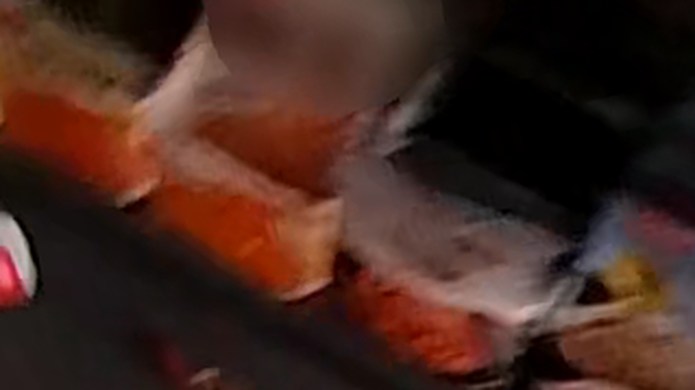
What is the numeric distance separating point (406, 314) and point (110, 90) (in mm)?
148

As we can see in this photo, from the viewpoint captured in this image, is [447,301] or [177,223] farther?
[177,223]

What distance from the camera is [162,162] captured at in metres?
0.549

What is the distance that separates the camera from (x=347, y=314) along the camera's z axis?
555mm

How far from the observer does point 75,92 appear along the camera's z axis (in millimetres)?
537

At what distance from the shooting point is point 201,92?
21.10 inches

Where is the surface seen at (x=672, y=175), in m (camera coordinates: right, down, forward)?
(0.115, -0.007, 0.476)

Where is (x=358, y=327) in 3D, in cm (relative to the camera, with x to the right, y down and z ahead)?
(0.5, 5.5, 55.7)

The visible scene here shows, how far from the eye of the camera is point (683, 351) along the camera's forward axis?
1.617 feet

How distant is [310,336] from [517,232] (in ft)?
0.390

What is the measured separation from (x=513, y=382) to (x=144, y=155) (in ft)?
0.576

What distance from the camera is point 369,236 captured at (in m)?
0.510

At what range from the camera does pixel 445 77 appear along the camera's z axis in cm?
52.2

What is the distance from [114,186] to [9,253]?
25.4cm

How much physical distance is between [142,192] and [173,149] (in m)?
0.034

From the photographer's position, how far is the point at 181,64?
53.0 centimetres

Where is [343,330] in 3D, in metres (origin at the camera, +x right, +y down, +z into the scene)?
(-0.002, 0.057, 0.560)

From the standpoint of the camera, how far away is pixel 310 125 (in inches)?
20.57

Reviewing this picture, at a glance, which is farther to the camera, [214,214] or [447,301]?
[214,214]

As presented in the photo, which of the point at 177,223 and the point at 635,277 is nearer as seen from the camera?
the point at 635,277

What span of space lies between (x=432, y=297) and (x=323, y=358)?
0.087 meters
